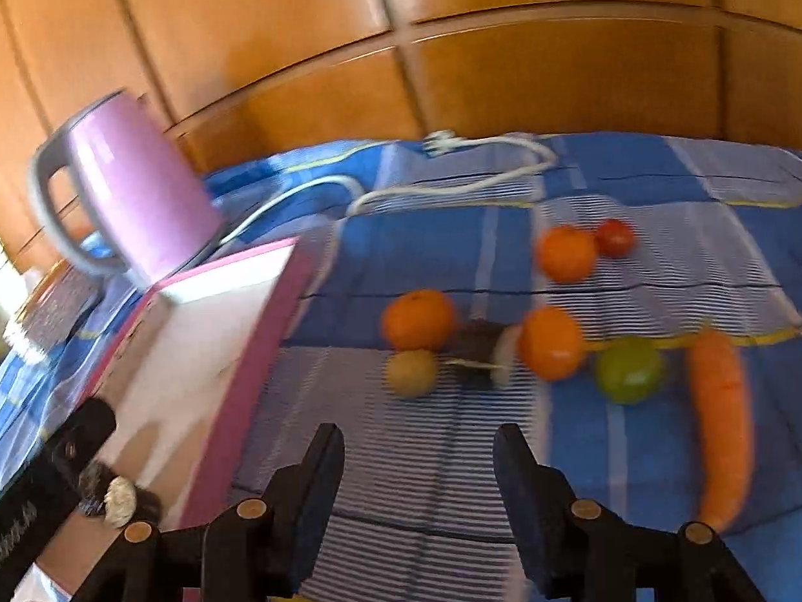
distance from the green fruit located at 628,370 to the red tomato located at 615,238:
11.7 cm
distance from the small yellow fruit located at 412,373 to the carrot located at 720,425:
15.1 cm
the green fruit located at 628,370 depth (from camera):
16.0 cm
